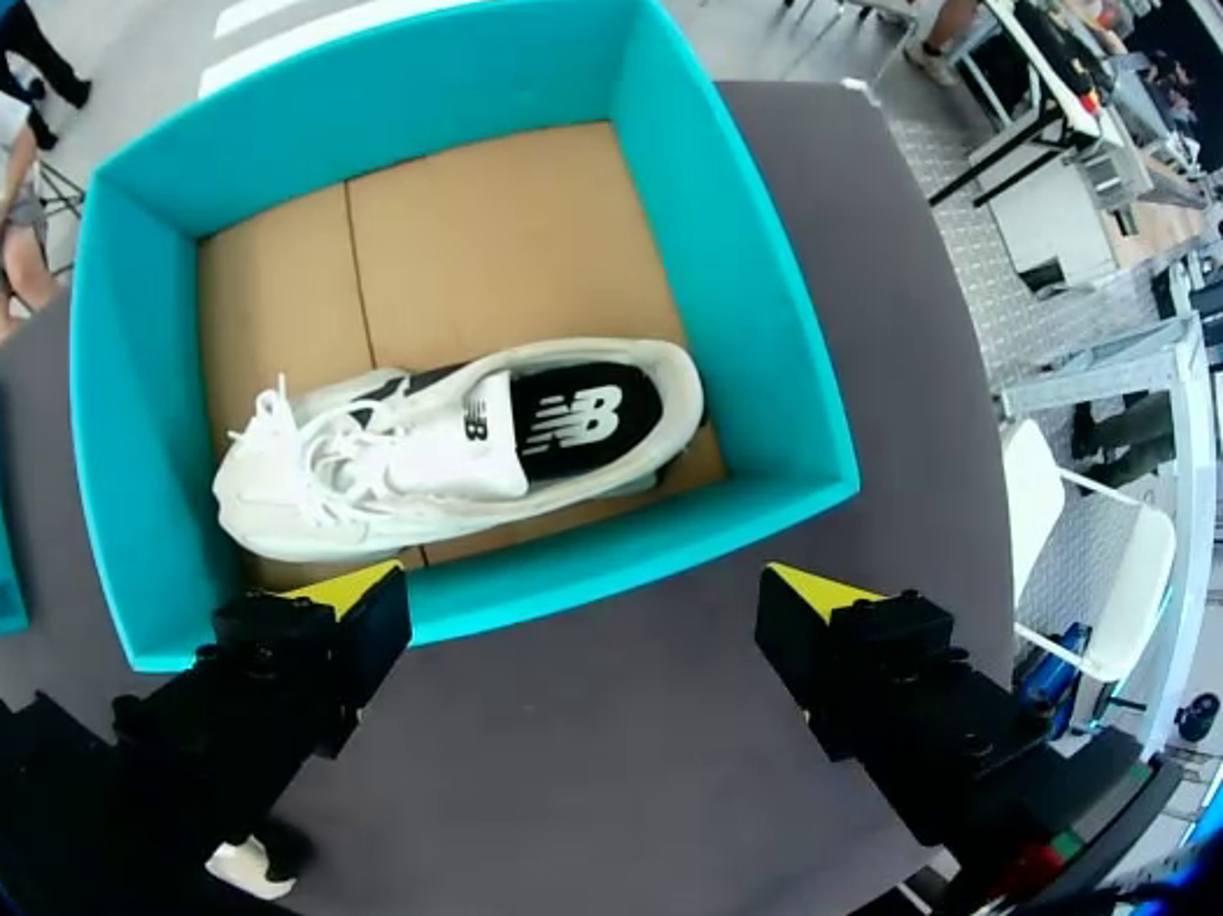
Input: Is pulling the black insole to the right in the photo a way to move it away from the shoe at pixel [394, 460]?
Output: Yes
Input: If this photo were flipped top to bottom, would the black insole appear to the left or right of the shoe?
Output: Right
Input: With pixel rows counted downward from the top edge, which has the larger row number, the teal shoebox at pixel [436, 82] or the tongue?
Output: The tongue
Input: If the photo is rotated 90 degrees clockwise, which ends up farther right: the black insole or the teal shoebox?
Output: The teal shoebox
